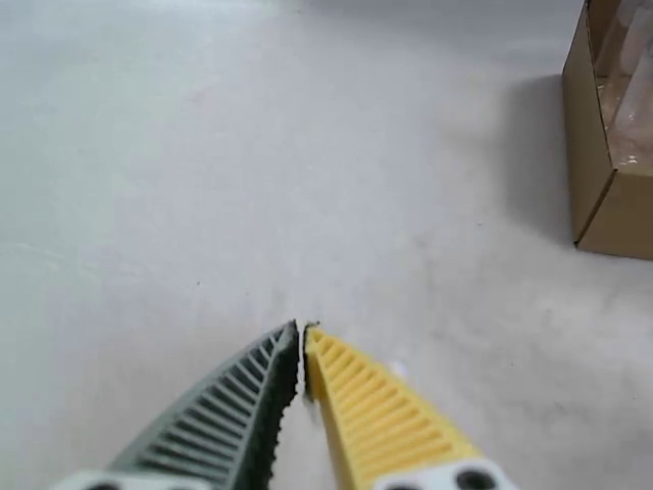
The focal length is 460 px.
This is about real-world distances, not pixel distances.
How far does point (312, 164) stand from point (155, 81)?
0.19 m

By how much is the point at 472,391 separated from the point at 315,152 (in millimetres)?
191

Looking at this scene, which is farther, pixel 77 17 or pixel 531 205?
pixel 77 17

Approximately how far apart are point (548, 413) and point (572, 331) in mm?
45

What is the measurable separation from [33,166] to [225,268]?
0.671 ft

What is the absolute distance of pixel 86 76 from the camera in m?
0.44

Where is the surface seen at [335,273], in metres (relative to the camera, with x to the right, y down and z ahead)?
(0.004, 0.015, 0.265)

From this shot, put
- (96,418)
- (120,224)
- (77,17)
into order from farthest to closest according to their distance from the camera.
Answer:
1. (77,17)
2. (120,224)
3. (96,418)

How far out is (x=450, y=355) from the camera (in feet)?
0.74

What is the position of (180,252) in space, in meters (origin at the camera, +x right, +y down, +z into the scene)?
(-0.092, 0.004, 0.286)

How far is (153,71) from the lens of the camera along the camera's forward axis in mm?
425

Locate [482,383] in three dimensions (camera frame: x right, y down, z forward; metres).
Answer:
(0.072, 0.064, 0.218)

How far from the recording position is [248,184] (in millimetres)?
316

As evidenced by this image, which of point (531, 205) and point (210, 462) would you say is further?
point (531, 205)

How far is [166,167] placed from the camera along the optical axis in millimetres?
338

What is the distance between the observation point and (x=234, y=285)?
0.873 ft

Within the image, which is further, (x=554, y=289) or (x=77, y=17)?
(x=77, y=17)

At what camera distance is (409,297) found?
0.819 ft

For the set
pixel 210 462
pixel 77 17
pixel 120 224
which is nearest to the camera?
pixel 210 462

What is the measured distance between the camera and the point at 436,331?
0.24 meters

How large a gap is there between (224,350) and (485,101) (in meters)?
0.25

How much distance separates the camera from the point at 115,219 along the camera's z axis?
312mm

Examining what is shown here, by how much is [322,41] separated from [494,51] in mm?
145
